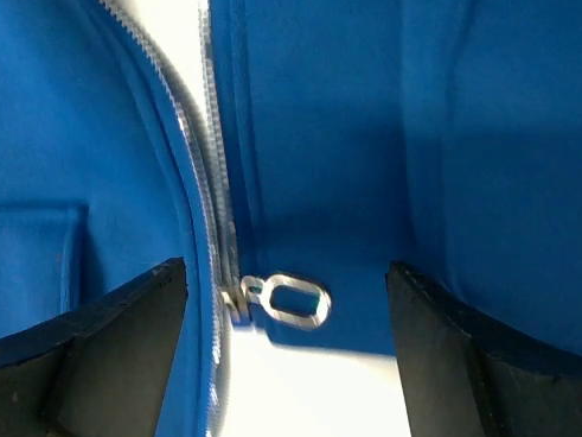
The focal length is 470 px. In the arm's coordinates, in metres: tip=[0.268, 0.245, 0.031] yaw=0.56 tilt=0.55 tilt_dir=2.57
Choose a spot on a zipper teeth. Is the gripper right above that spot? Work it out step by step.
Zipper teeth: at (217, 393)
Going straight down, the gripper lands at: (295, 256)
Offset right in the picture ≈ -0.035 m
Offset up in the picture ≈ -0.070 m
Picture right, in the arm's axes = (cos(yaw), sin(yaw)) = (cos(0.56), sin(0.56)) = (0.847, 0.531)
Picture up, in the arm's axes = (-sin(yaw), cos(yaw)) = (-0.531, 0.847)
Move = offset right * picture right + offset up * picture up = -0.035 * (0.847, 0.531) + (-0.070) * (-0.531, 0.847) = (0.008, -0.078) m
Goal = tip + move = (0.268, 0.245) + (0.008, -0.078) = (0.276, 0.167) m
Distance to move = sqrt(0.008^2 + (-0.078)^2) = 0.078 m
Lined up (within 0.02 m)? 0.078 >= 0.02, so no
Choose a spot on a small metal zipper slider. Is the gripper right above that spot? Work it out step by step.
Small metal zipper slider: at (257, 290)
Going straight down, the gripper lands at: (295, 256)
Offset right in the picture ≈ -0.014 m
Offset up in the picture ≈ -0.015 m
Picture right, in the arm's axes = (cos(yaw), sin(yaw)) = (cos(0.56), sin(0.56)) = (0.847, 0.531)
Picture up, in the arm's axes = (-sin(yaw), cos(yaw)) = (-0.531, 0.847)
Move = offset right * picture right + offset up * picture up = -0.014 * (0.847, 0.531) + (-0.015) * (-0.531, 0.847) = (-0.004, -0.020) m
Goal = tip + move = (0.268, 0.245) + (-0.004, -0.020) = (0.264, 0.225) m
Distance to move = sqrt((-0.004)^2 + (-0.020)^2) = 0.02040 m
Lined up (within 0.02 m)? 0.02040 >= 0.02, so no
